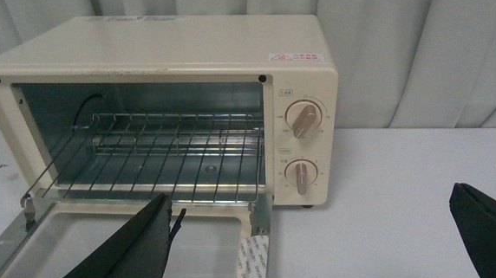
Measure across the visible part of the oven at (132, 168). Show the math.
True span ≈ 34.8 cm
Edge pixels: (19, 168), (329, 168)
Apparent span = 329 - 19 = 310 px
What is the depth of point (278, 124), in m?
0.353
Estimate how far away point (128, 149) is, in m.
0.492
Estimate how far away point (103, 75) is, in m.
0.330
